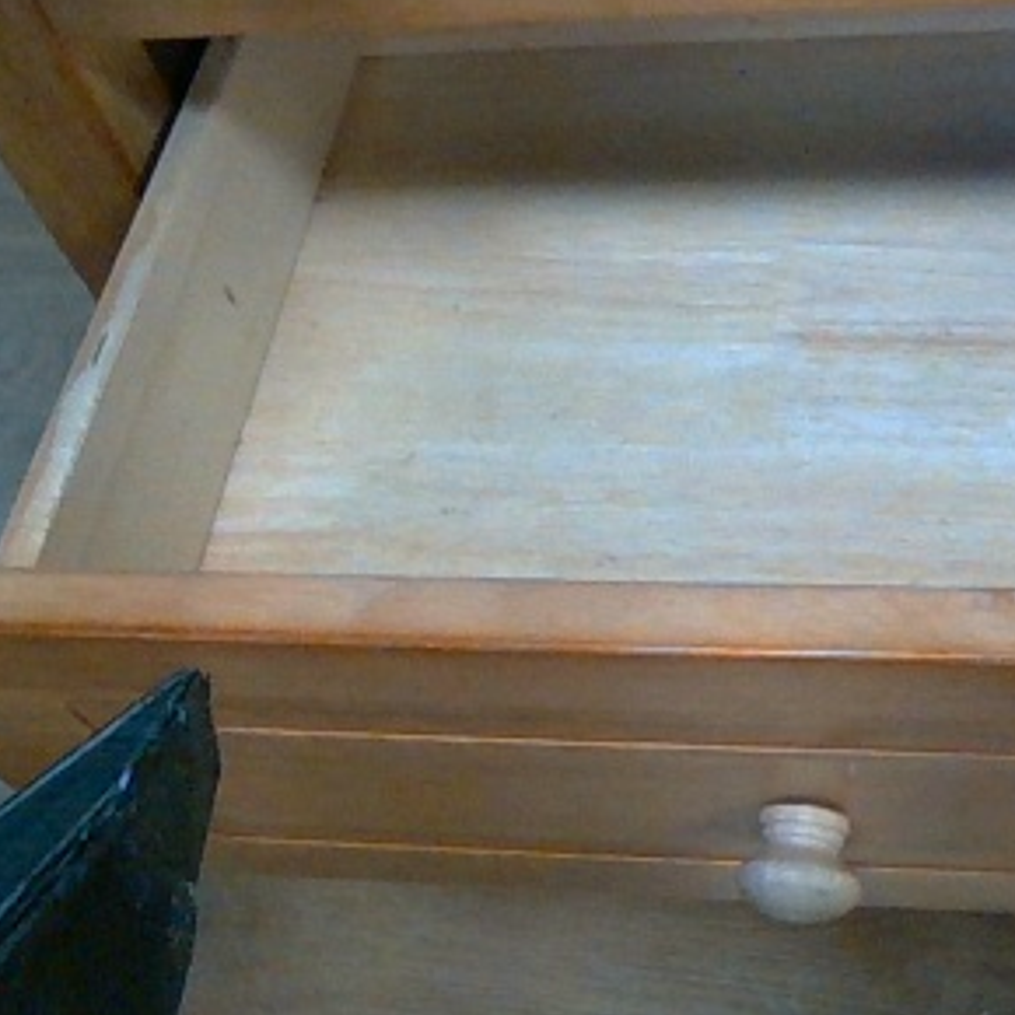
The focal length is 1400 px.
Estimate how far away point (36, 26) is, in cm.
34.6
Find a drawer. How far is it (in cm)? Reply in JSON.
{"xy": [964, 432], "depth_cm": 37.8}
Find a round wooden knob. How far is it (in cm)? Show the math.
Location: (799, 883)
Edge pixels: (799, 803), (799, 922)
Apparent span = 922 - 803 = 119 px
Physical span ≈ 2.3 cm
Distance from the camera = focal length × physical span / apparent span = 1400 × 2.3 / 119 = 27.1 cm
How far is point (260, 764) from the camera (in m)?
0.292
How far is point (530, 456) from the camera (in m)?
0.388
